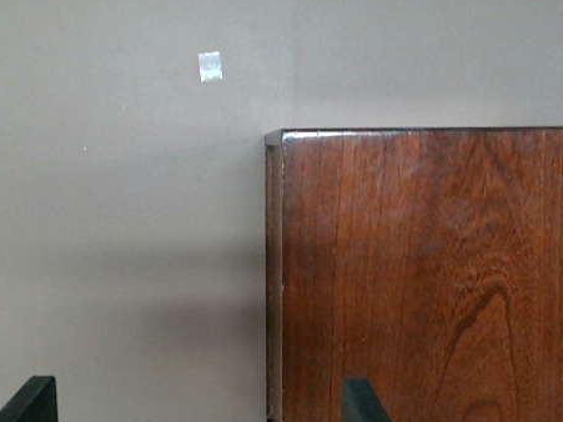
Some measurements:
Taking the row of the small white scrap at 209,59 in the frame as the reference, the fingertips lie below it.
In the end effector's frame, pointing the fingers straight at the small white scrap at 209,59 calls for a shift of 1 inch left and 8 inches up.
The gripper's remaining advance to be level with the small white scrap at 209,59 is 15 inches.
